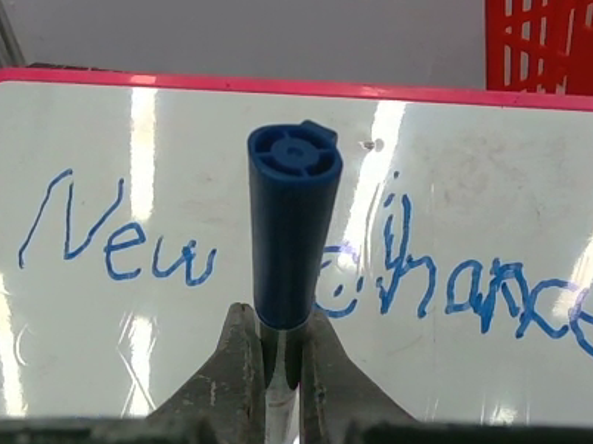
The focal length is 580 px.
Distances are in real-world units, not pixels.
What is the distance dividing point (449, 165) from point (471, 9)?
0.44 m

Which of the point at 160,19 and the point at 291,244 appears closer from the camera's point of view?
the point at 291,244

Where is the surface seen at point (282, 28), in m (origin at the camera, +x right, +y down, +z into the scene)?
(-0.017, -0.229, 0.697)

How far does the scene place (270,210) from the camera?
0.08 metres

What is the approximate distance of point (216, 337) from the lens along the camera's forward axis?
0.748 feet

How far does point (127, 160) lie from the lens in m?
0.25

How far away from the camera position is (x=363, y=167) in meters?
0.23

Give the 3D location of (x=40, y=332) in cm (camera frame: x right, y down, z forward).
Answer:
(-10.6, 4.6, 23.5)

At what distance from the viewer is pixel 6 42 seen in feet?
2.85

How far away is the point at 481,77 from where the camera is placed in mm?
638

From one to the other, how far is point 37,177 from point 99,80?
0.05 meters

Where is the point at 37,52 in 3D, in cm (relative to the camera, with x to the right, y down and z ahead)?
(-39.1, -25.6, 87.9)

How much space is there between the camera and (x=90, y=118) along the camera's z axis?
25.3cm

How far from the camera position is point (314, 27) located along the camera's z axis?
679mm

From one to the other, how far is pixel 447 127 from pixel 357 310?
8.0cm

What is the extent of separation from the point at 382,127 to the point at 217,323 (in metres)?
0.10

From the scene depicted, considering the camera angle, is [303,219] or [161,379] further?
[161,379]

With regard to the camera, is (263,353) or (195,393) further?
(263,353)

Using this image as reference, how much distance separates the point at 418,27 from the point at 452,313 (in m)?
0.49

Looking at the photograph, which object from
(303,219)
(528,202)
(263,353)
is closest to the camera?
(303,219)

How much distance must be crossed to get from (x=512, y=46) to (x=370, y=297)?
0.757ft

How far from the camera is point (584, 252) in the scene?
0.21 meters

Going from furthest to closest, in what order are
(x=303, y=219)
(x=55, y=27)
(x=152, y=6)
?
(x=55, y=27) → (x=152, y=6) → (x=303, y=219)
